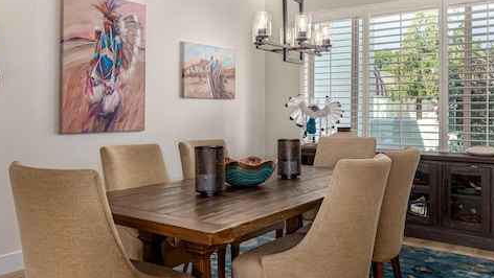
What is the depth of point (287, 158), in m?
3.098
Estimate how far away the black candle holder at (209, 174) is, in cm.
244.9
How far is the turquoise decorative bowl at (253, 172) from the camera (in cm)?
266.8
